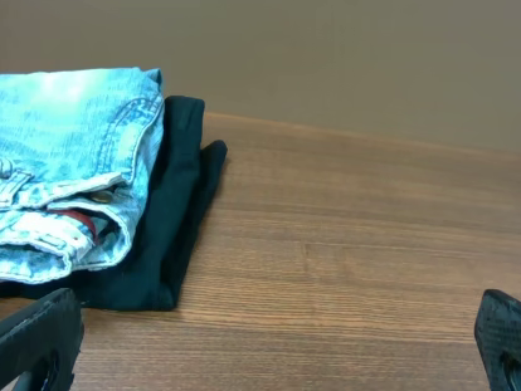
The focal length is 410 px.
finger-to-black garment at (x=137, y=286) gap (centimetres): 22.0
